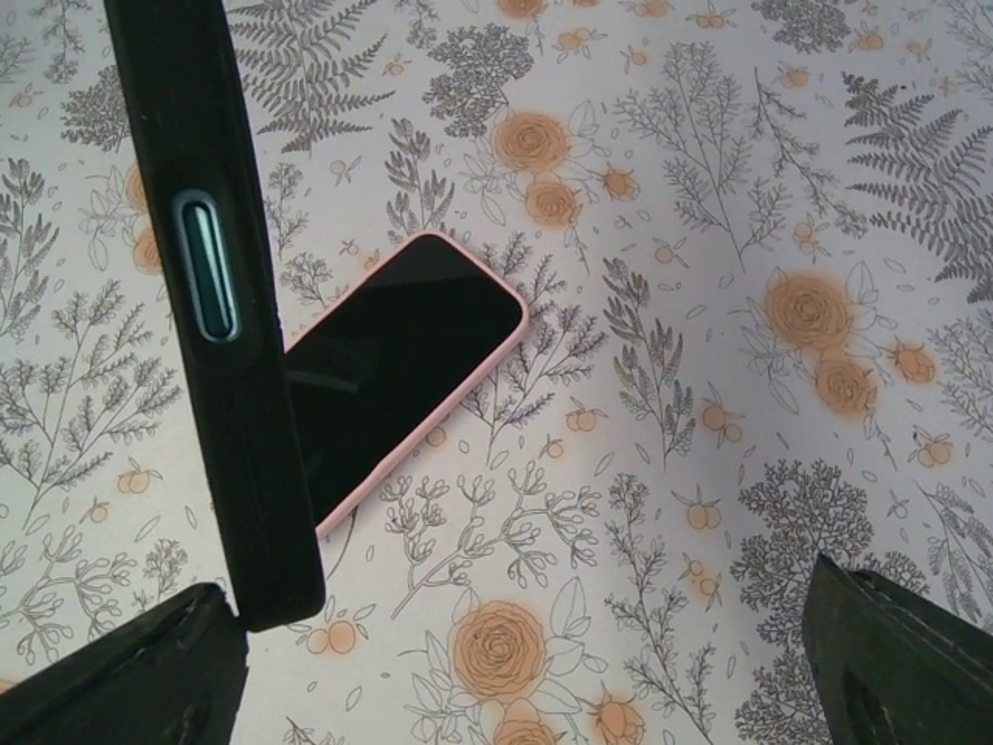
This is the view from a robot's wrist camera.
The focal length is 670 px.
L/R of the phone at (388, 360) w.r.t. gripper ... Left
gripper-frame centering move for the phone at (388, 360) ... Left: 7.0 centimeters, down: 5.2 centimeters
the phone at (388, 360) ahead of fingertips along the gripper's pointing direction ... 20.7 centimeters
